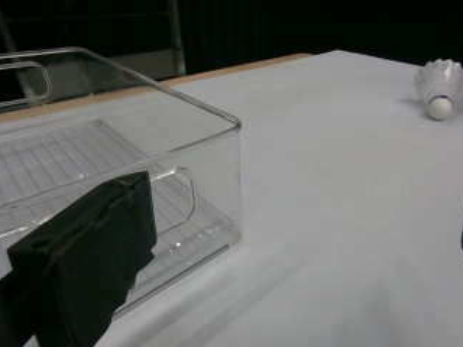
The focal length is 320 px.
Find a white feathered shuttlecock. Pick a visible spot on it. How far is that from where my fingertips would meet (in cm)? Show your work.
Where the fingertips would meet: pixel (306, 194), depth ~ 11.4 cm
White feathered shuttlecock: pixel (440, 80), depth ~ 39.2 cm
Ahead = object depth - fingertip depth = 39.2 - 11.4 = 27.8 cm
Right of the fingertips ~ 19.3 cm
Down from the fingertips ~ -12.5 cm
Distance = sqrt(ahead**2 + right**2 + down**2) = sqrt(27.8**2 + 19.3**2 + (-12.5)**2) = 36.1 cm
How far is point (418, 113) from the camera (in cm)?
40.6
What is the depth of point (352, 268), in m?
0.186
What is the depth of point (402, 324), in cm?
15.6
